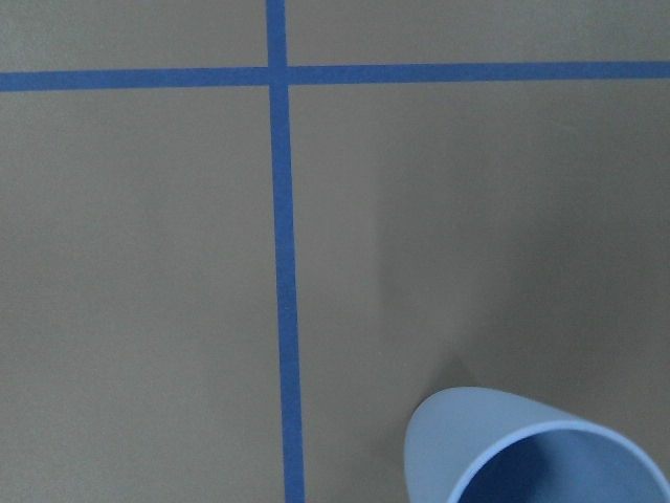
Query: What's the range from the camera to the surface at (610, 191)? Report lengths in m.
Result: 0.264
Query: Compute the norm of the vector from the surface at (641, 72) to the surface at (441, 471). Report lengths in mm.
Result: 243
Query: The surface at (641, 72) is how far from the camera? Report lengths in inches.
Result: 10.6
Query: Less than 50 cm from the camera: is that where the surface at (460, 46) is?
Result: yep
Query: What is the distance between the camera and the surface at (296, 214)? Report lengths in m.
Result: 0.252
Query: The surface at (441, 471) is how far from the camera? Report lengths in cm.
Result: 16.2
